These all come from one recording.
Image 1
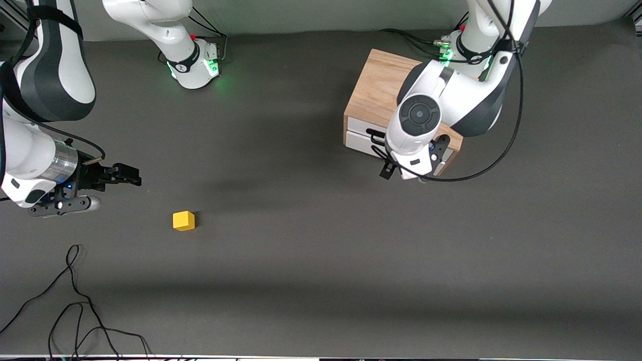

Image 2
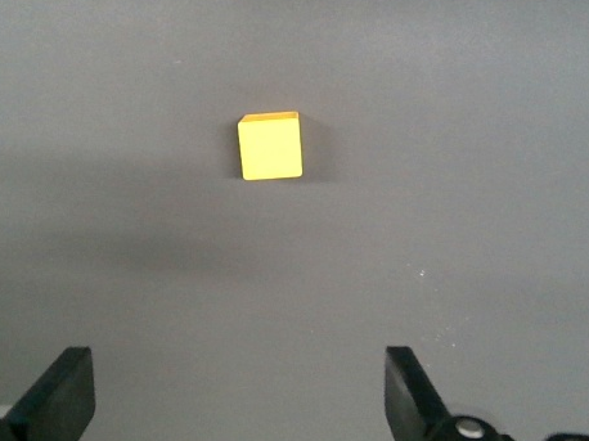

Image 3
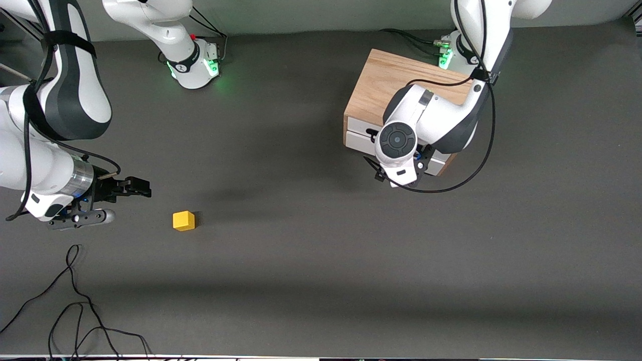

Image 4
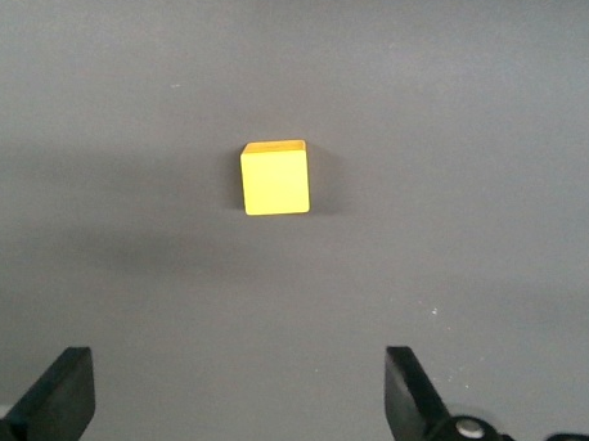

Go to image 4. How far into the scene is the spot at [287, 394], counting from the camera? 19.8 inches
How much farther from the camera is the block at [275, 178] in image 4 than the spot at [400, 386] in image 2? 9.8 inches
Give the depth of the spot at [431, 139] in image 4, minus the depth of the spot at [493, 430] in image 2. 12.4 inches
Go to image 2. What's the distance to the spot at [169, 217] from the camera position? 19.1 inches
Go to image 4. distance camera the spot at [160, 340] 19.1 inches
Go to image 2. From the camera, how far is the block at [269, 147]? 16.2 inches
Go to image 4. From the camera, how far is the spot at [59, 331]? 19.0 inches
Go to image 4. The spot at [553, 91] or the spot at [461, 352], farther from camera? the spot at [461, 352]
